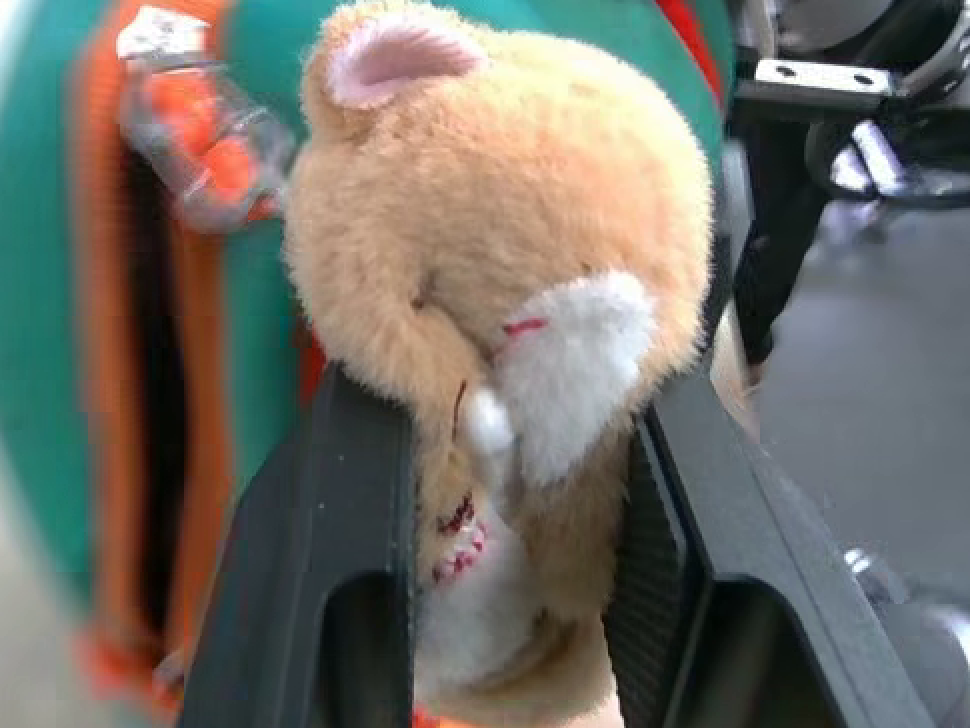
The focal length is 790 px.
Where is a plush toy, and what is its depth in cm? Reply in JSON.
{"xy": [501, 205], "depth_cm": 7.1}
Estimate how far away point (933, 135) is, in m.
0.30
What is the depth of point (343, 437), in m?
0.07
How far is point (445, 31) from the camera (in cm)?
7.3
